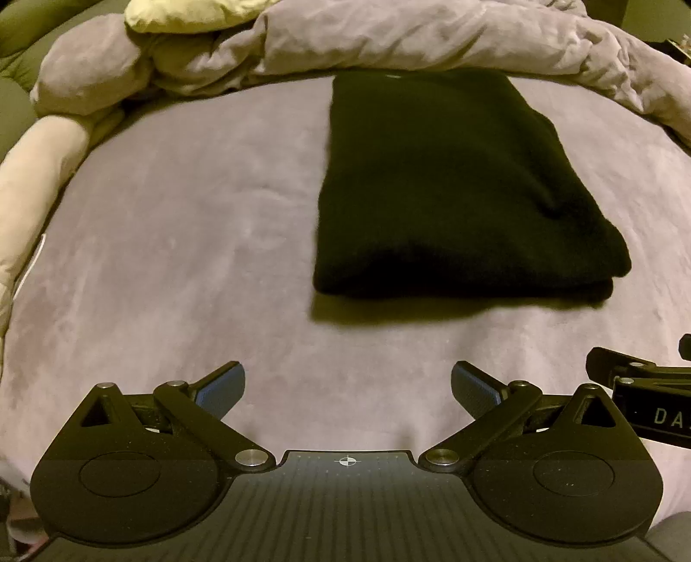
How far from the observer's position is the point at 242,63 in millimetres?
443

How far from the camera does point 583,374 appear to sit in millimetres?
206

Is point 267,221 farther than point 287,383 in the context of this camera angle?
Yes

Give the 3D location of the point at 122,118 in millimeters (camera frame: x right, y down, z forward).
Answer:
(-461, -344, 478)

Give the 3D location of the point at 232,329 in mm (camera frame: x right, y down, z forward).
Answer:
(-92, 35, 249)

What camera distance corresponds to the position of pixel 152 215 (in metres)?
0.327

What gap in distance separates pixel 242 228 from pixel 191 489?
28.3 cm

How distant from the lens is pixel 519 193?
23.3 cm

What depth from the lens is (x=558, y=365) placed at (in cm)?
21.3

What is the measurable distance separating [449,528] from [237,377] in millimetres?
106

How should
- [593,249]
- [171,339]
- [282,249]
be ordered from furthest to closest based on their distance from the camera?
[282,249], [171,339], [593,249]

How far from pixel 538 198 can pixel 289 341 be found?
0.238 meters

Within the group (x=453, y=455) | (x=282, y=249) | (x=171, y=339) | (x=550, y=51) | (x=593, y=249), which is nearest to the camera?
(x=453, y=455)

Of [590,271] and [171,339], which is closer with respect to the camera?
[590,271]

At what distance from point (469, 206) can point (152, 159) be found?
432 millimetres

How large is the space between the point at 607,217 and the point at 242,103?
0.543m

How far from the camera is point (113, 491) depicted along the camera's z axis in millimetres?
40

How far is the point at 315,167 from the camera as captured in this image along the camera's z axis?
34.2 cm

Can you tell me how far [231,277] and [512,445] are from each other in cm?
26.0

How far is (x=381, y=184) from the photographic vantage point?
0.724 ft

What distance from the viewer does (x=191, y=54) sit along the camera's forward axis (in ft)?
1.317

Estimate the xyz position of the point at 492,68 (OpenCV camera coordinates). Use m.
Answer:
(0.267, -0.397, 0.448)

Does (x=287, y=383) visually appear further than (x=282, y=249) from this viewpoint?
No
